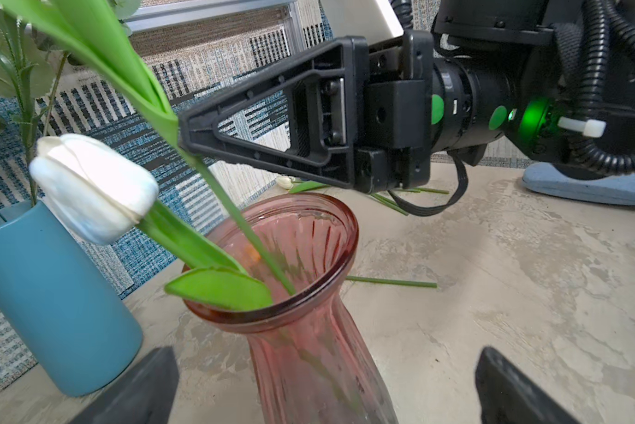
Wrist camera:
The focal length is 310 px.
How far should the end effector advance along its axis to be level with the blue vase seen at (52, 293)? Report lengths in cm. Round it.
19 cm.

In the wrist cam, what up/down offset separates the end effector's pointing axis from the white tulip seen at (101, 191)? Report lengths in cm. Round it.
Up by 4 cm.

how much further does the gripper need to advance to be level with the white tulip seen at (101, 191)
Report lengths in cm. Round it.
4 cm.

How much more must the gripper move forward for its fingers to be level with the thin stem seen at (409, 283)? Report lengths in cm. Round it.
25 cm.

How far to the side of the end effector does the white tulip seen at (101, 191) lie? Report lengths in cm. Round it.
Left by 8 cm.

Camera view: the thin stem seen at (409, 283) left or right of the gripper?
Right.

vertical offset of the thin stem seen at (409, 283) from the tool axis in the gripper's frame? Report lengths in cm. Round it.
Down by 20 cm.

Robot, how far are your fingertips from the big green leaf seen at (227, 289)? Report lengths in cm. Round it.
5 cm.

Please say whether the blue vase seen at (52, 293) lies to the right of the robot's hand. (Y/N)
N.

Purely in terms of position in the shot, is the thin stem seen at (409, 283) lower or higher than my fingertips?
Higher.

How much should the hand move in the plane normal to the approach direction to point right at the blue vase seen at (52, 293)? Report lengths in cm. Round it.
Left by 29 cm, down by 16 cm.

